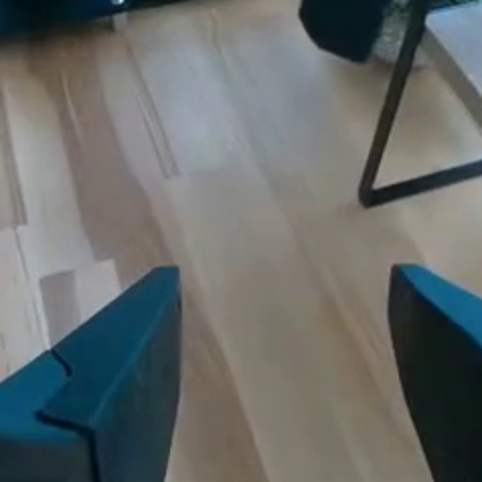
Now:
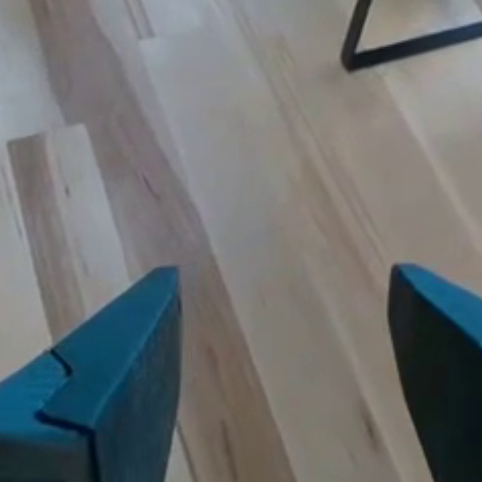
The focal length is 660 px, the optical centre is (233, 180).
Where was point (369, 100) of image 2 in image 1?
[386, 235]
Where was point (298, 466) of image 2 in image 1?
out of view
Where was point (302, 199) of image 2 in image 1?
[323, 336]
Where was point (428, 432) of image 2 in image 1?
on the gripper
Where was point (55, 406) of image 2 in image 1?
on the gripper
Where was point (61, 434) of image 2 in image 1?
on the gripper
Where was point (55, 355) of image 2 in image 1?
on the gripper
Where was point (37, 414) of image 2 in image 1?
on the gripper
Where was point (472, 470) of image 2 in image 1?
on the gripper
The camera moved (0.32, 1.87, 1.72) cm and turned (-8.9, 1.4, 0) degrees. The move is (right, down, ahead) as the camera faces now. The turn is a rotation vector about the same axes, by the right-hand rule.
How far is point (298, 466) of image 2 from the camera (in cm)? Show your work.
In image 1: out of view, so can't triangulate
Estimated depth ≈ 29.2 cm
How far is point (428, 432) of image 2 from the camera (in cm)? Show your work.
In image 1: it moves with the camera, so can't triangulate
Estimated depth ≈ 9.0 cm
